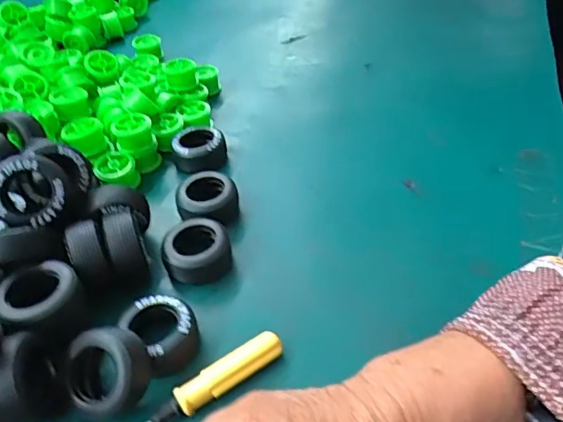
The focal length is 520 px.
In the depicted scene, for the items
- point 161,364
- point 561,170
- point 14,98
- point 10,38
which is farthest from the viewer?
point 10,38

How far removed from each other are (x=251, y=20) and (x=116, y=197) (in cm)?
45.6

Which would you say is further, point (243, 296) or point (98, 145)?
point (98, 145)

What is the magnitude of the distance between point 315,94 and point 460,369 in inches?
15.05

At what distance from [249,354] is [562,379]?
0.168 meters

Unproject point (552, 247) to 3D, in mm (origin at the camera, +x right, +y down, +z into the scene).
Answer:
(199, 26, 370)

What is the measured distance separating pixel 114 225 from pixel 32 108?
0.209 meters

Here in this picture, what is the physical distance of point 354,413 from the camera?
0.748 feet

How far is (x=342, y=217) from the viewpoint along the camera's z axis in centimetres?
42.9

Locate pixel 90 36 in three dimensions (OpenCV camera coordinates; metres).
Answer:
(-0.235, -0.216, 0.653)

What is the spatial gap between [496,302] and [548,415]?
6.7 cm

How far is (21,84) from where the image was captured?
512mm

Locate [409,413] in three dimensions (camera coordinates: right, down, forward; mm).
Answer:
(57, 90, 228)

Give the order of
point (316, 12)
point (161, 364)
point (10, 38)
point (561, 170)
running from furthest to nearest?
point (316, 12) > point (10, 38) > point (561, 170) > point (161, 364)

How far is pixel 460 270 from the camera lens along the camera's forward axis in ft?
1.227

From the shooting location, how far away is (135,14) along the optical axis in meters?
0.737

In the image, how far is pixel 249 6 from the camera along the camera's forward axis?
0.779m

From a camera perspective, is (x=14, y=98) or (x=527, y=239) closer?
(x=527, y=239)

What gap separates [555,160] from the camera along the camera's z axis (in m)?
0.433

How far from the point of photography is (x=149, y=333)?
0.336 meters

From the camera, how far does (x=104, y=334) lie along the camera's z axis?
0.295m

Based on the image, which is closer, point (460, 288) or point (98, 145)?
point (460, 288)
